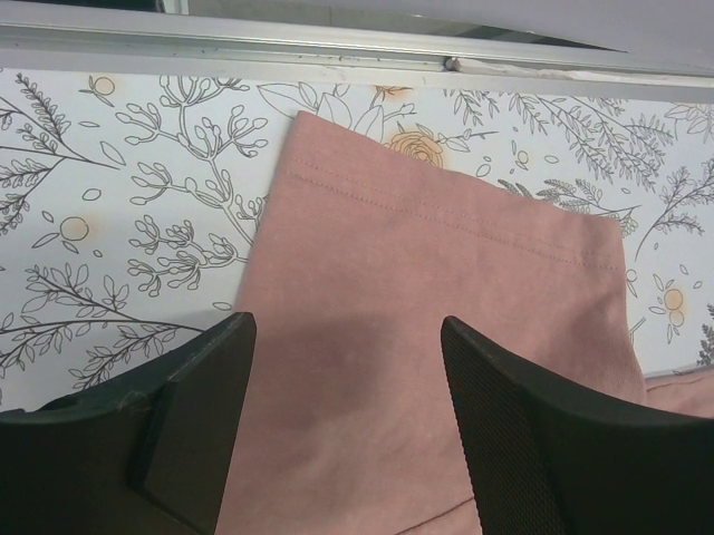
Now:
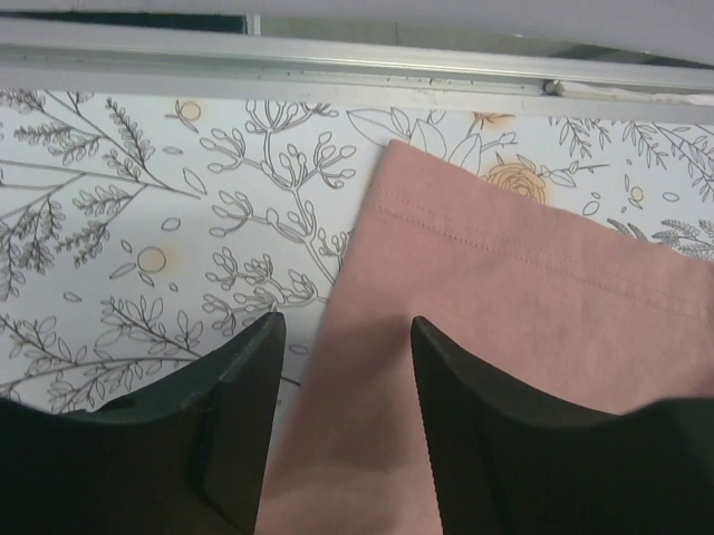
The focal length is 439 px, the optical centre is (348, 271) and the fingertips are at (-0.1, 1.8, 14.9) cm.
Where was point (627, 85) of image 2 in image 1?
[517, 61]
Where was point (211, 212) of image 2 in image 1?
[131, 182]
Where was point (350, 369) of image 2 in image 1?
[271, 321]
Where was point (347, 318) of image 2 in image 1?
[266, 275]
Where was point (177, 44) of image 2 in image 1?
[88, 21]
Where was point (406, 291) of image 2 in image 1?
[318, 248]
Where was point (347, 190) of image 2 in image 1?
[260, 158]
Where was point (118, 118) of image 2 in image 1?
[31, 93]
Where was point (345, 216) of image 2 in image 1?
[260, 183]
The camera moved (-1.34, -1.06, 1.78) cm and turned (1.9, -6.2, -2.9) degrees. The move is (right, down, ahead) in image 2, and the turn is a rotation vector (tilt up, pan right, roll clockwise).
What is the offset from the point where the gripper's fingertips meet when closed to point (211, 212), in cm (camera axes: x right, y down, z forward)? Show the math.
In image 1: (131, 182)
Lens distortion: small
With the camera's turn undone = (131, 182) rotated by (-1.9, 6.2, 2.9) degrees = (193, 192)
Shift in y = 192 - 212 = -20 px
Pixels from centre = 192 - 271 = -79 px
Depth = (focal length · move down - pixels from centre · move ahead) / shift = (439 · (-1.06) - (-79) · 1.78) / (-20) = (-465.34 - (-140.62)) / (-20) = -324.72 / (-20) = 16.2 cm
Right of the camera = (x - centre x) · depth / focal length = (211 - 348) · 16.2 / 439 = -5.1 cm
Down from the camera = (y - centre y) · depth / focal length = (212 - 271) · 16.2 / 439 = -2.2 cm
Offset = (right, down, depth) - fingertips = (-5.1, -2.2, 16.2) - (-0.1, 1.8, 14.9) = (-5.0, -4.0, 1.3) cm
Would closing now pinch that exact spot? no
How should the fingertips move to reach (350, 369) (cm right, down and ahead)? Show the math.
In image 1: (271, 321)
Lens distortion: small
With the camera's turn undone = (271, 321) rotated by (-1.9, 6.2, 2.9) degrees = (316, 332)
Shift in y = 332 - 369 = -37 px
Pixels from centre = 332 - 271 = 61 px
Depth = (focal length · move down - pixels from centre · move ahead) / shift = (439 · (-1.06) - 61 · 1.78) / (-37) = (-465.34 - 108.58) / (-37) = -573.92 / (-37) = 15.5 cm
Right of the camera = (x - centre x) · depth / focal length = (350 - 348) · 15.5 / 439 = 0.1 cm
Down from the camera = (y - centre y) · depth / focal length = (369 - 271) · 15.5 / 439 = 3.5 cm
Offset = (right, down, depth) - fingertips = (0.1, 3.5, 15.5) - (-0.1, 1.8, 14.9) = (0.2, 1.7, 0.6) cm
Would closing now pinch that exact spot? maybe
